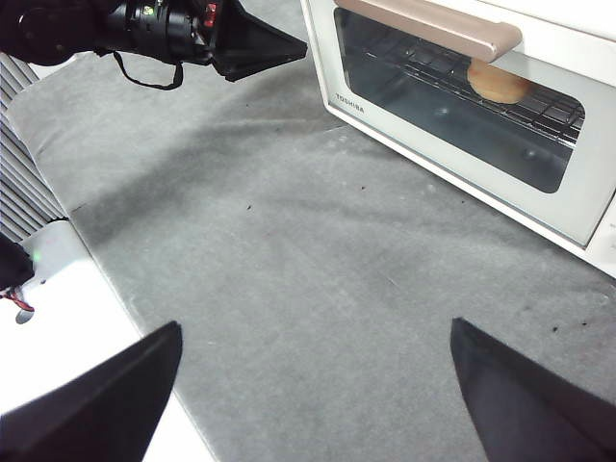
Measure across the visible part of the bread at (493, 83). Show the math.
True size ≈ 4.9 cm
Opposite edges: (467, 73), (523, 96)
Apparent size = √((523 - 467)² + (96 - 73)²) = 61 px
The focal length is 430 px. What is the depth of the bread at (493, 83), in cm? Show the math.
Depth = focal length · true size / apparent size = 430 · 4.9 / 61 = 34.5 cm
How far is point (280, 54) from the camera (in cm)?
44.5
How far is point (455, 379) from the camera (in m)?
0.328
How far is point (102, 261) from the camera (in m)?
0.461
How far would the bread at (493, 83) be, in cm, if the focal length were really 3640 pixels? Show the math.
Depth = focal length · true size / apparent size = 3640 · 4.9 / 61 = 292.4 cm
